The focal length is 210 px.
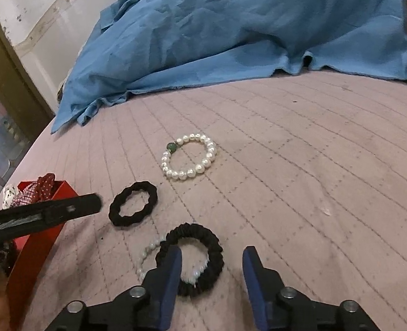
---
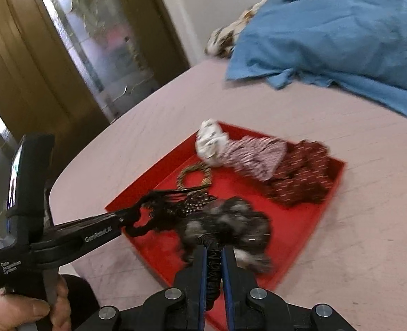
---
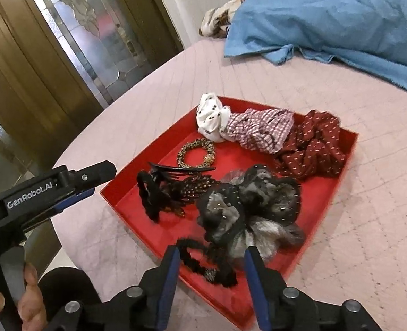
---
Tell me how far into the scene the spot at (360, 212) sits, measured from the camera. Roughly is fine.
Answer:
about 7 in
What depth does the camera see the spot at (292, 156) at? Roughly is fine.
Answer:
about 8 in
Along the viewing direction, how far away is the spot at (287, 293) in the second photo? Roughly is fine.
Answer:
about 6 in
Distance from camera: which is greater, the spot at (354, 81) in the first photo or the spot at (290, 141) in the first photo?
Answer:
the spot at (354, 81) in the first photo
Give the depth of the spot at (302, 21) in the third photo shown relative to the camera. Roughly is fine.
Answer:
about 16 in
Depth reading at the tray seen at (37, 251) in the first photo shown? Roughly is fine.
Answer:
about 7 in
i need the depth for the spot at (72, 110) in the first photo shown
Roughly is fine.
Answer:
about 23 in
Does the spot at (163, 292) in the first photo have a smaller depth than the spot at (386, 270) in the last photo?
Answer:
yes
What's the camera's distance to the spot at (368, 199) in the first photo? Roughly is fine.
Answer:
about 5 in
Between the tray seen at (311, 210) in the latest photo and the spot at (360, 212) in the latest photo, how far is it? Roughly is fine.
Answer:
about 2 in
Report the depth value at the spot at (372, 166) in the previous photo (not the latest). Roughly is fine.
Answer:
about 9 in
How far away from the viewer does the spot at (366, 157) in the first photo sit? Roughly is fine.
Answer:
about 6 in
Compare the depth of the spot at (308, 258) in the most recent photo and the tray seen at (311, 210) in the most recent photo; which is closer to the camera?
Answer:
the spot at (308, 258) in the most recent photo
